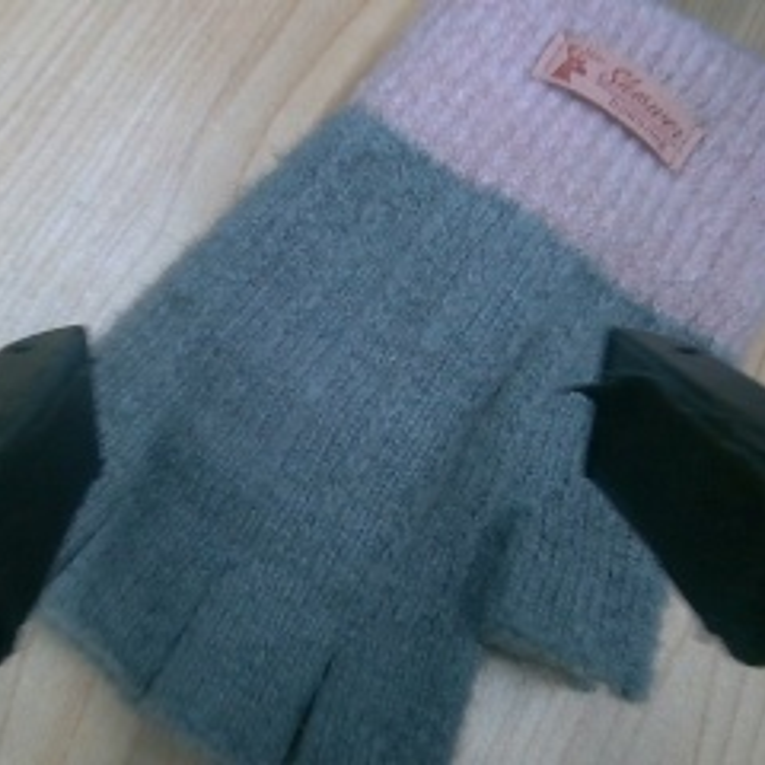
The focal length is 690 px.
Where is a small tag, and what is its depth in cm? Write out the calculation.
Location: (578, 68)
Endpoints: (550, 48), (696, 146)
Size in pixels = √((696 - 550)² + (146 - 48)²) = 176 px
True size ≈ 3.1 cm
Distance = focal length × true size / size in pixels = 690 × 3.1 / 176 = 12.2 cm
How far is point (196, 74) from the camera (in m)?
0.16
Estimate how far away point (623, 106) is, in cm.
11.9
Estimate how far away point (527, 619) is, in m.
0.11
